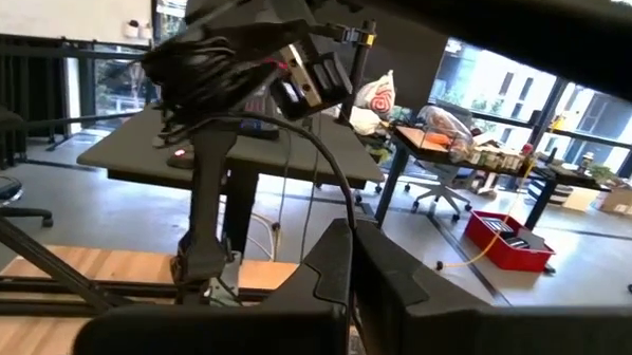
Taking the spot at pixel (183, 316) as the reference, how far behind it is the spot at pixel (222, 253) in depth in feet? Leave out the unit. 1.9
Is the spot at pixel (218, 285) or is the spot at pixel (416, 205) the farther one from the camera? spot at pixel (416, 205)
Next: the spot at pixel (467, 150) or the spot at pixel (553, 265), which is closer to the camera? spot at pixel (467, 150)
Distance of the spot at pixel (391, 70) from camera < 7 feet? no
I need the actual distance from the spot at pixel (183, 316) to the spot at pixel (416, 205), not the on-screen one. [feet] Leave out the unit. 11.0
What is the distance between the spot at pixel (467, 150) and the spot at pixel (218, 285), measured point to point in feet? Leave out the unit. 6.2
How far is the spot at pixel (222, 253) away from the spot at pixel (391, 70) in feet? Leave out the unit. 9.7
